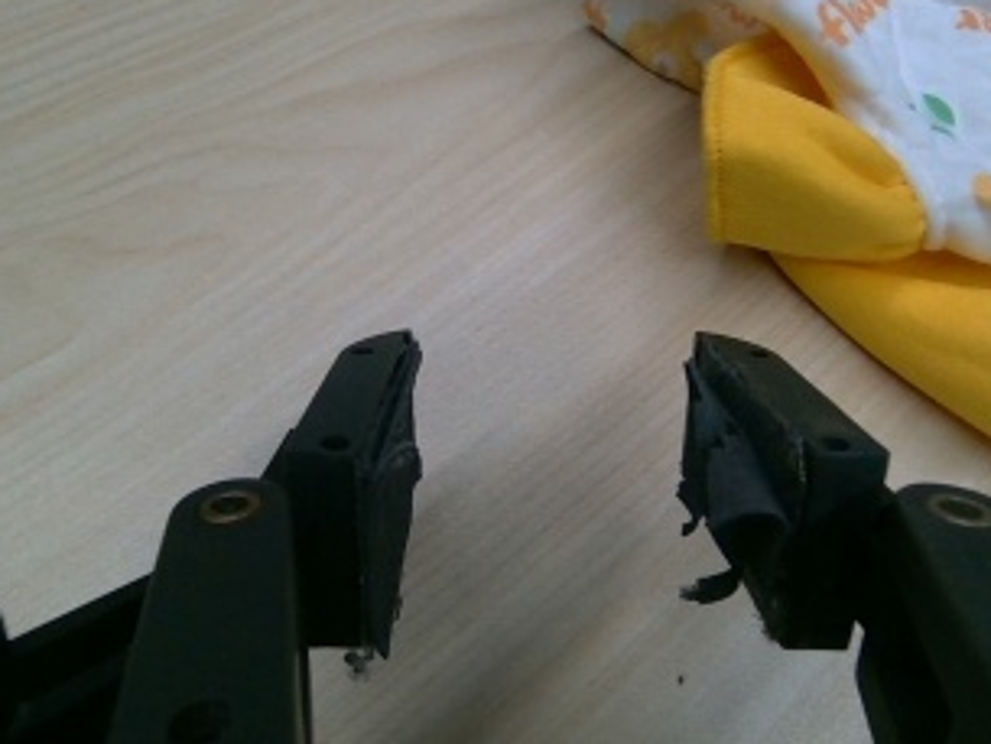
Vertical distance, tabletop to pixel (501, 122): 0 centimetres
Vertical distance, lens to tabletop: 12 centimetres
